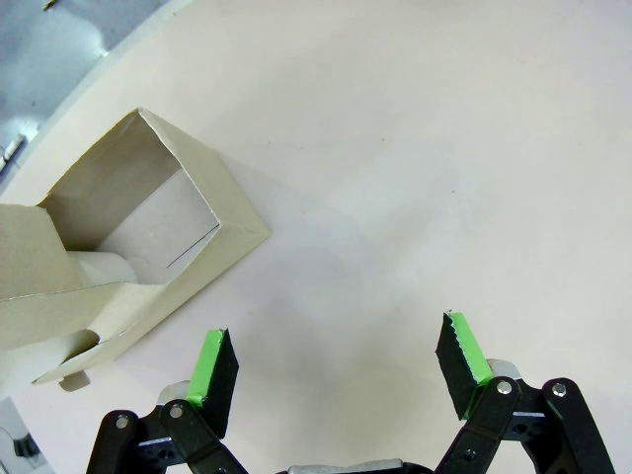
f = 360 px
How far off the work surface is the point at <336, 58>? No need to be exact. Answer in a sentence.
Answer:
It's 0 cm up.
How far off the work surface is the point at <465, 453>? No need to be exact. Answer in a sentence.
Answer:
It's 17 cm up.
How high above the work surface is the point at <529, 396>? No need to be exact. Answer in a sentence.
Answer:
Its height is 15 cm.
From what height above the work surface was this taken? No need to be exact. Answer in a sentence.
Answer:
It's 24 cm up.
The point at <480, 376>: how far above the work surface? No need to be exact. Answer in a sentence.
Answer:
Its height is 14 cm.
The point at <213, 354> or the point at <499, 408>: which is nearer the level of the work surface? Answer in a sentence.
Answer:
It's the point at <213, 354>.
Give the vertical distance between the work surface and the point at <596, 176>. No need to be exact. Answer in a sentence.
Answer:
It's 0 cm up.
